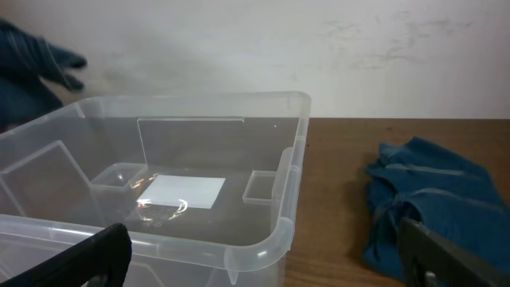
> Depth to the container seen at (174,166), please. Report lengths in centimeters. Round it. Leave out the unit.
47
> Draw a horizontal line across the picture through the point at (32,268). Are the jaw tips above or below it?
above
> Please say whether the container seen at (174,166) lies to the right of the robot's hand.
nope
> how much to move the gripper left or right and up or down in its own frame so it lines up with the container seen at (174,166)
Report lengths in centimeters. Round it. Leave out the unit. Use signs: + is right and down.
(-15, 16)
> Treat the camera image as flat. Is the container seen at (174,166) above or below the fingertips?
above
